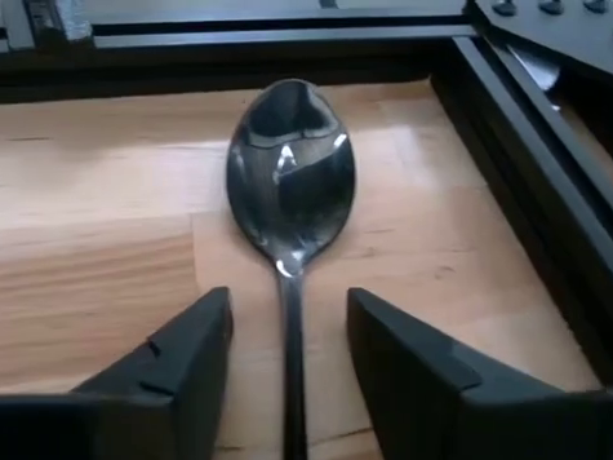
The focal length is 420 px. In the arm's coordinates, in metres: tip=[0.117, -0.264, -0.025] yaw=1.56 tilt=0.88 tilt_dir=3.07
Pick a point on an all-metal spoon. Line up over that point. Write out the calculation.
All-metal spoon: pixel (292, 175)
Where the gripper would land: (293, 305)
Offset right in the picture ≈ -0.002 m
Offset up in the picture ≈ 0.026 m
Picture right, in the arm's axes = (cos(yaw), sin(yaw)) = (cos(1.56), sin(1.56)) = (0.011, 1.000)
Picture up, in the arm's axes = (-sin(yaw), cos(yaw)) = (-1.000, 0.011)
Move = offset right × picture right + offset up × picture up = -0.002 × (0.011, 1.000) + 0.026 × (-1.000, 0.011) = (-0.026, -0.002) m
New position = tip + move = (0.117, -0.264) + (-0.026, -0.002) = (0.091, -0.266) m
Length of the move = √((-0.026)² + (-0.002)²) = 0.026 m
Lined up before moving (within 0.02 m)? 0.026 ≥ 0.02, so no
